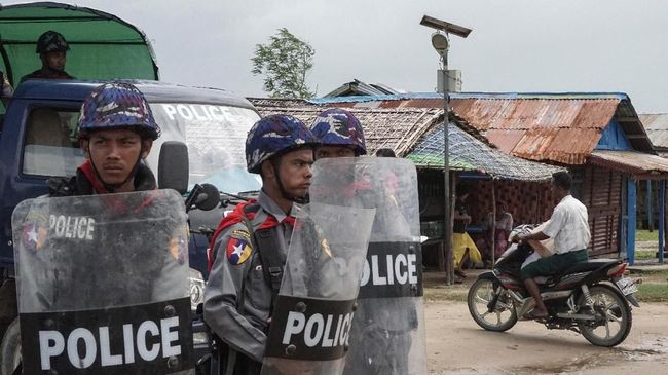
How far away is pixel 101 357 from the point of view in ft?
8.49

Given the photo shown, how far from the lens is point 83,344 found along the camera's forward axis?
102 inches

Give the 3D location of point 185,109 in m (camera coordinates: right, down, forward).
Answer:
(-0.91, -0.48, 6.21)

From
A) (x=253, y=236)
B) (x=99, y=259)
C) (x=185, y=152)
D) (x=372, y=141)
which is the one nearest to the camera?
(x=99, y=259)

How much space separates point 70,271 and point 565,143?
1918 cm

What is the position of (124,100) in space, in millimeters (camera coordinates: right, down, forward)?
(-638, -267, 3090)

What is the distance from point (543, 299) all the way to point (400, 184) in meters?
5.91

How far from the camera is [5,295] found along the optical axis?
5148 millimetres

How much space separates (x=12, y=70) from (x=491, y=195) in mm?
12622

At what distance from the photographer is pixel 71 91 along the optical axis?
5.91 meters

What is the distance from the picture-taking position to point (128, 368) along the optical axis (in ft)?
8.54

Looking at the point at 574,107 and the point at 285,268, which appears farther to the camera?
the point at 574,107

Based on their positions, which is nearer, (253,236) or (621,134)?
(253,236)

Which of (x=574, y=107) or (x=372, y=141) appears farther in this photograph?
(x=574, y=107)

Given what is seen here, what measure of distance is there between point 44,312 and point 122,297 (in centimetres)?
20

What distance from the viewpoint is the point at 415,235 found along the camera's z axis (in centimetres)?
442

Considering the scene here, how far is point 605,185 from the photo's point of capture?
23.2 m

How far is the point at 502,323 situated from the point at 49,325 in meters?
8.45

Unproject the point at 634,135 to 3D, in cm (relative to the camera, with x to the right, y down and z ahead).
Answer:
(708, -124, 2386)

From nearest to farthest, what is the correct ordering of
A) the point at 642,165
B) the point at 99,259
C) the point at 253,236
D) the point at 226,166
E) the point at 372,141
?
the point at 99,259
the point at 253,236
the point at 226,166
the point at 372,141
the point at 642,165

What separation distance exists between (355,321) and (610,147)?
65.9 feet

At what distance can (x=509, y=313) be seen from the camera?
11.1m

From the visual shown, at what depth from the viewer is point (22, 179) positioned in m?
5.86
